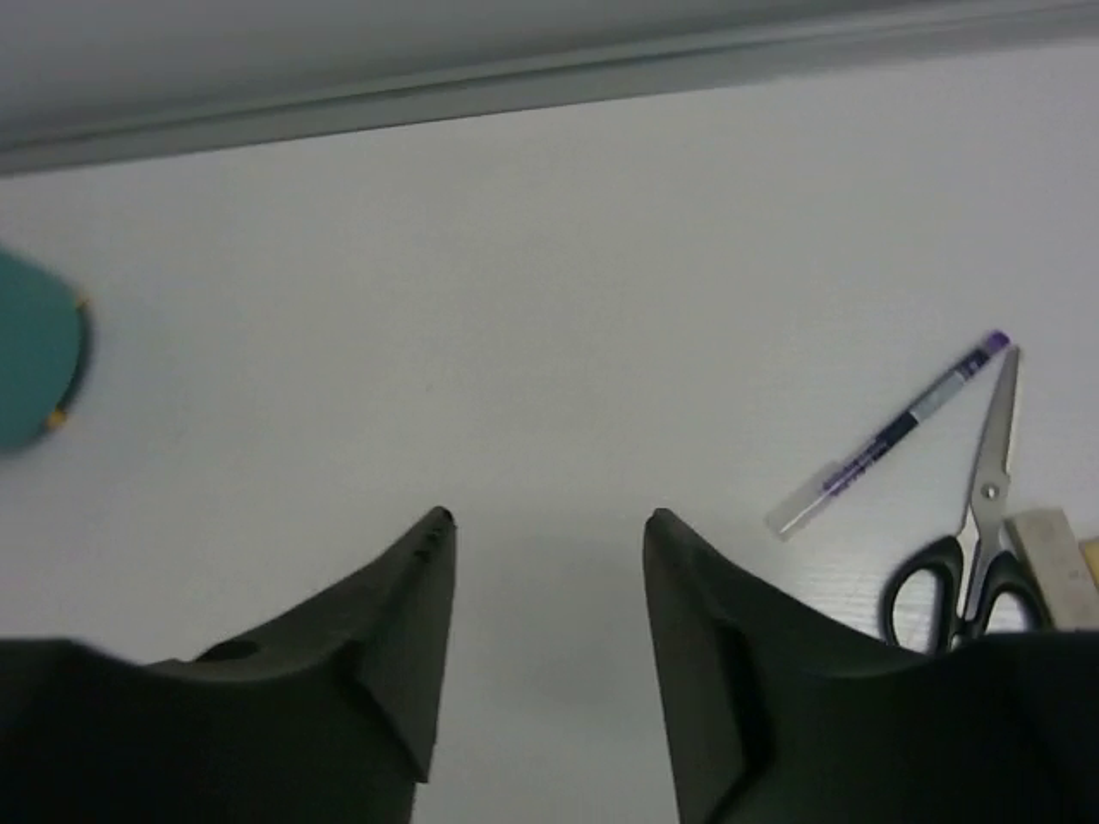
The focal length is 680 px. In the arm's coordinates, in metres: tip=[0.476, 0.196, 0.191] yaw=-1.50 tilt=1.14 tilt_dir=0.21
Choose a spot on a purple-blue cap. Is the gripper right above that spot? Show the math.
Purple-blue cap: pixel (998, 342)
Going straight down, the gripper lands at: (672, 571)
Offset right in the image ≈ 0.160 m
Offset up in the image ≈ 0.102 m
Image right, in the arm's axes = (cos(yaw), sin(yaw)) = (cos(-1.50), sin(-1.50)) = (0.071, -0.997)
Image up, in the arm's axes = (-sin(yaw), cos(yaw)) = (0.997, 0.071)
Move = offset right * image right + offset up * image up = 0.160 * (0.071, -0.997) + 0.102 * (0.997, 0.071) = (0.113, -0.152) m
Goal = tip + move = (0.476, 0.196) + (0.113, -0.152) = (0.589, 0.044) m
Distance to move = sqrt(0.113^2 + (-0.152)^2) = 0.189 m
Lined up (within 0.02 m)? 0.189 >= 0.02, so no
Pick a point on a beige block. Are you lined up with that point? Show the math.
Beige block: pixel (1048, 553)
Going straight down, the gripper lands at: (672, 571)
Offset right in the image ≈ 0.161 m
Offset up in the image ≈ 0.003 m
Image right, in the arm's axes = (cos(yaw), sin(yaw)) = (cos(-1.50), sin(-1.50)) = (0.071, -0.997)
Image up, in the arm's axes = (-sin(yaw), cos(yaw)) = (0.997, 0.071)
Move = offset right * image right + offset up * image up = 0.161 * (0.071, -0.997) + 0.003 * (0.997, 0.071) = (0.014, -0.160) m
Goal = tip + move = (0.476, 0.196) + (0.014, -0.160) = (0.490, 0.036) m
Distance to move = sqrt(0.014^2 + (-0.160)^2) = 0.161 m
Lined up (within 0.02 m)? 0.161 >= 0.02, so no
